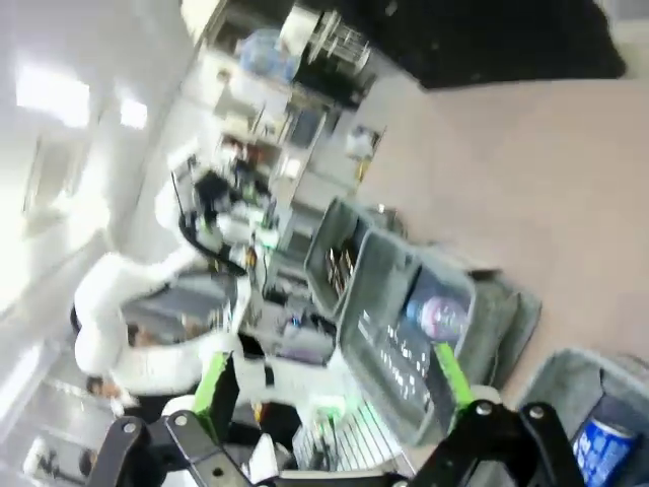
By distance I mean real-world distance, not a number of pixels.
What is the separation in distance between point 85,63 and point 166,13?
1.564 meters

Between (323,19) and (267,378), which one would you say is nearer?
(267,378)

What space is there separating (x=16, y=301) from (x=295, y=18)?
4.669 m

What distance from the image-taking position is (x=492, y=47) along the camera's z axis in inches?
18.73

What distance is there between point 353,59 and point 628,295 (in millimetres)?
5019

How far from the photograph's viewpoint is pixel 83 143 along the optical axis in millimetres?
3020

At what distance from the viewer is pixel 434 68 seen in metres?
0.674

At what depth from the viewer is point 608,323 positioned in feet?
0.926

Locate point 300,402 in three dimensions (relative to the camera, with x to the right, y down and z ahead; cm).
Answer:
(-6.6, 41.2, 94.1)

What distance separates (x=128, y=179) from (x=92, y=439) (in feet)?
10.995

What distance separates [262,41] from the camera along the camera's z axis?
379.0cm

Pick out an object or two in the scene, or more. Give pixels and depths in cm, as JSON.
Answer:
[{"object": "blue can", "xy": [608, 446], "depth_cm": 22.5}]

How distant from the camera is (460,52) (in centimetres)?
55.3

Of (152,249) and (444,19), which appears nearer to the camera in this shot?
(444,19)

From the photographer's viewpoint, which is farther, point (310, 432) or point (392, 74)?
point (392, 74)

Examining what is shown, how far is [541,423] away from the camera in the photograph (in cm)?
8.4

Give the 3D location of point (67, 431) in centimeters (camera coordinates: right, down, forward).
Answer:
(-277.3, 194.2, 289.1)

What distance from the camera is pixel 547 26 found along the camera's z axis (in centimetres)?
34.5
